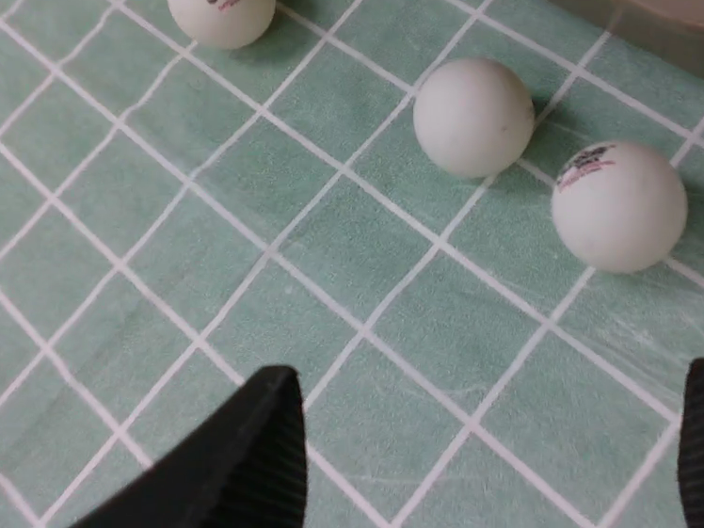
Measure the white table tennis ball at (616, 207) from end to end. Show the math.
True size ≈ 3.9 cm
Opposite edges: (552, 207), (686, 207)
Size in the image = 686 - 552 = 134 px
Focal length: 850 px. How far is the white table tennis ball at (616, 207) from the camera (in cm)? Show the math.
Distance from the camera = focal length × true size / size in the image = 850 × 3.9 / 134 = 24.7 cm
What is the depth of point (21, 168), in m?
0.352
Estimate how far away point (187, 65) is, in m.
0.351
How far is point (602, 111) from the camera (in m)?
0.294
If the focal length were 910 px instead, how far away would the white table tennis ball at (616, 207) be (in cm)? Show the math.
Distance from the camera = focal length × true size / size in the image = 910 × 3.9 / 134 = 26.5 cm
